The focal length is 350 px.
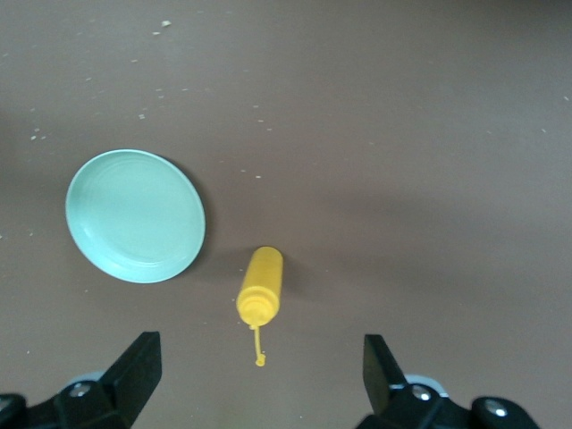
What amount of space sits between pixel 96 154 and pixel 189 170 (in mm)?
136

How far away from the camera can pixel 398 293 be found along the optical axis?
53.5 centimetres

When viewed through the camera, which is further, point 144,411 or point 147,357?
point 144,411

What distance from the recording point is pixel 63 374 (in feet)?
1.969

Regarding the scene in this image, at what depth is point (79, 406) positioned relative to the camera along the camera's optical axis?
9.8 cm

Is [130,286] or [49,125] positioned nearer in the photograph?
[49,125]

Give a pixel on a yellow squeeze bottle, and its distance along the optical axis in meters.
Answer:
(260, 286), 0.398 meters

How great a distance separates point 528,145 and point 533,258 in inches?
6.75

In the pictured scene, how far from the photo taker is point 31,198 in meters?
0.511

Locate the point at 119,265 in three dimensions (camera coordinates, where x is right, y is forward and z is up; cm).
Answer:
(-25.6, 52.1, -7.5)

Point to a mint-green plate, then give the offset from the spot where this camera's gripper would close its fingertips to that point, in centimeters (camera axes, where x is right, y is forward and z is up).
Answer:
[135, 215], offset (-21.5, 34.5, 6.0)

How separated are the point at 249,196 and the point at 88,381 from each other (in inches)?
15.58

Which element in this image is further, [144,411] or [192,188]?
[144,411]

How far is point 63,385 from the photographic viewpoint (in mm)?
606

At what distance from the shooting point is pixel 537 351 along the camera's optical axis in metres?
0.557

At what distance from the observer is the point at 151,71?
455 millimetres

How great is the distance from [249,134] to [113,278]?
1.034 ft

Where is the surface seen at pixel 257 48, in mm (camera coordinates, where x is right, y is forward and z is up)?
(-39, 443, 216)

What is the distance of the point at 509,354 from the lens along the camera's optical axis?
22.05 inches
